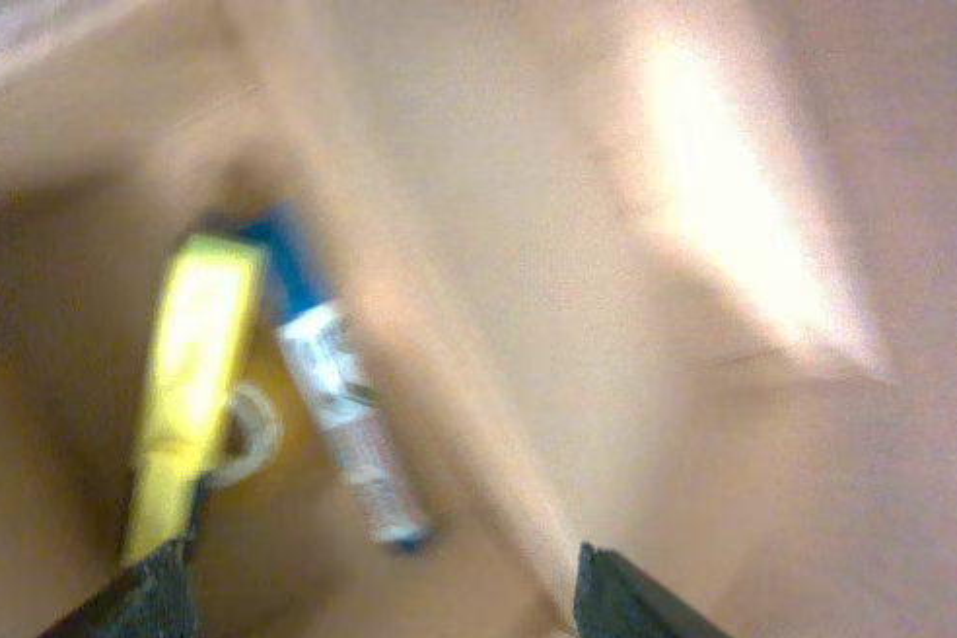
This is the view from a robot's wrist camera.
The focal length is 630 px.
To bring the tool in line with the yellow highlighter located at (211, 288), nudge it left.
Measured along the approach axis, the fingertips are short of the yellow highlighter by 12cm.
